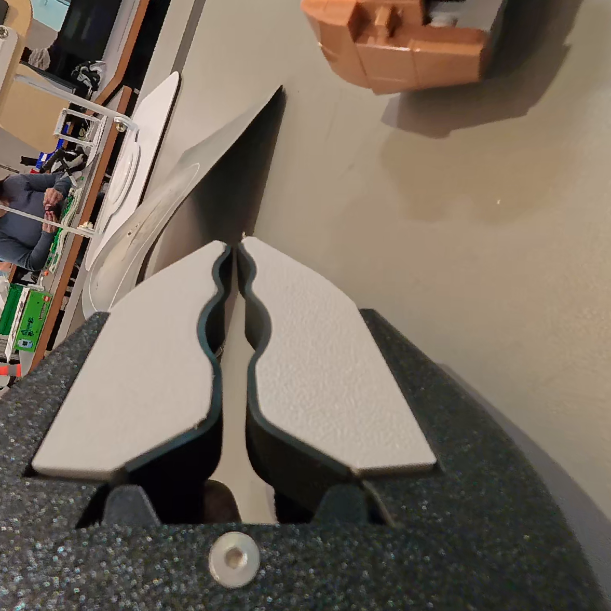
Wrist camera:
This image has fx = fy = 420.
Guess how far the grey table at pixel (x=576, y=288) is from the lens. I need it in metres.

The grey table at pixel (x=576, y=288) sits about 0.100 metres away.

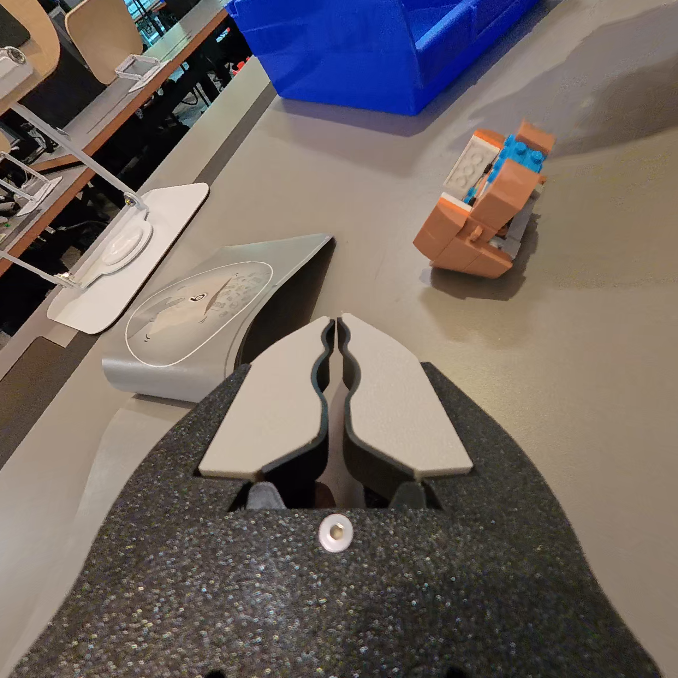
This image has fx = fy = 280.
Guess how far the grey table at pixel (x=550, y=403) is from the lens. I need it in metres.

The grey table at pixel (x=550, y=403) sits about 0.128 metres away.

